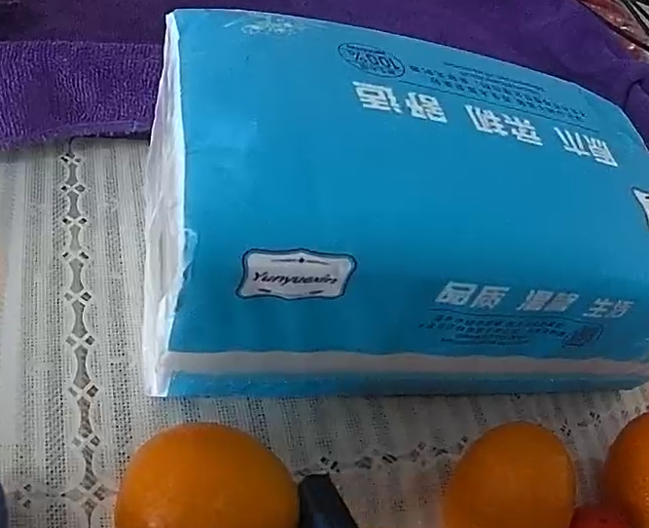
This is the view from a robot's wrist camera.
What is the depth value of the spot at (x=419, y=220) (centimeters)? 11.0
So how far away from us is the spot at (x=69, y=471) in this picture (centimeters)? 11.5
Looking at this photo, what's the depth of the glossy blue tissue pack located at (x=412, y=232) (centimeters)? 10.8
